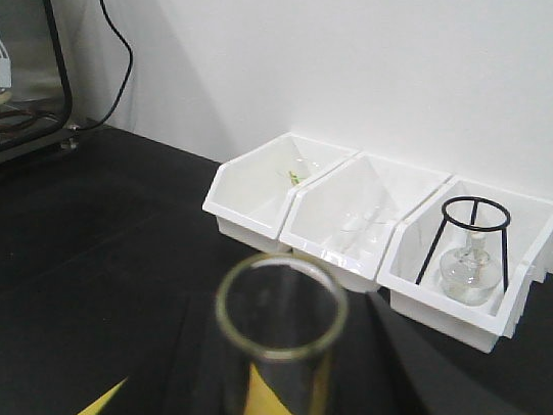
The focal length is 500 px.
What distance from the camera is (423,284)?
2.242ft

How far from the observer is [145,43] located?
1.098 m

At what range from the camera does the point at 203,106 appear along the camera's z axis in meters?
1.067

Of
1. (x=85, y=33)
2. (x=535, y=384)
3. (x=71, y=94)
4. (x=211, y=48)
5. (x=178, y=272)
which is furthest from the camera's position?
(x=85, y=33)

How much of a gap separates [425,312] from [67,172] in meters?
0.807

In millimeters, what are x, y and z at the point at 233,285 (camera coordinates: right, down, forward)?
(-8, 15, 96)

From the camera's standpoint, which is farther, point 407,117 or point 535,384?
point 407,117

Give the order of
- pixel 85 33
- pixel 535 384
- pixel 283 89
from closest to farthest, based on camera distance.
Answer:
pixel 535 384
pixel 283 89
pixel 85 33

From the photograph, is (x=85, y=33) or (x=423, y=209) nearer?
(x=423, y=209)

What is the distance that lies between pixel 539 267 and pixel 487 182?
13.6 centimetres

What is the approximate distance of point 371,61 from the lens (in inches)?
30.77

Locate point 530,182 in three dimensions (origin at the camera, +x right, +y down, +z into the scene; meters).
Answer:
(0.351, -0.035, 0.707)

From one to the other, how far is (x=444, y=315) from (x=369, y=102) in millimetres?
362

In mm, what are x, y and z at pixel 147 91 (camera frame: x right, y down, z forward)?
(-297, -268, 1164)

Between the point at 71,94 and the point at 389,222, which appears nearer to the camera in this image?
the point at 389,222

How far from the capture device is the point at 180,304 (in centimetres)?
70.1

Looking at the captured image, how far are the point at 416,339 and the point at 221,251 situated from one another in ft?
2.377

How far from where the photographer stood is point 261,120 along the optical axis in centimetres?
98.0

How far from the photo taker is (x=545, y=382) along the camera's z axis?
572 millimetres

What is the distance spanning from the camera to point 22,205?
3.164 feet

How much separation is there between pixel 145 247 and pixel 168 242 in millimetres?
37

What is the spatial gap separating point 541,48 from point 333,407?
67.3 centimetres

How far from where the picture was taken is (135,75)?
1.168 meters
